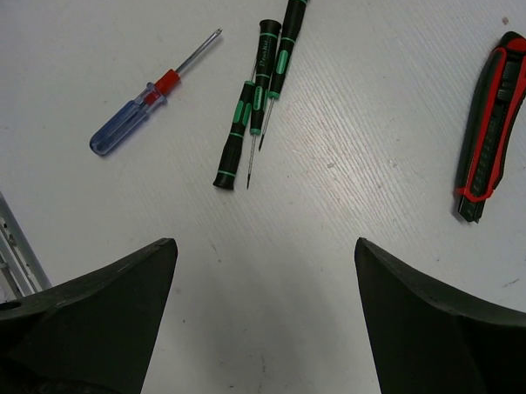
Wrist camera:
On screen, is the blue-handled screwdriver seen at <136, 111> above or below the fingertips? above
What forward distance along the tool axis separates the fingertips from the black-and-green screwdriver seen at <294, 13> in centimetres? ~23.6 centimetres
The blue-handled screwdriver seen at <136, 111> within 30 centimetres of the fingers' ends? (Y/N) Y
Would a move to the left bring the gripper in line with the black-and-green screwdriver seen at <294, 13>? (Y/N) N
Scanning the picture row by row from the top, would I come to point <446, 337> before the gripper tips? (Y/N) N
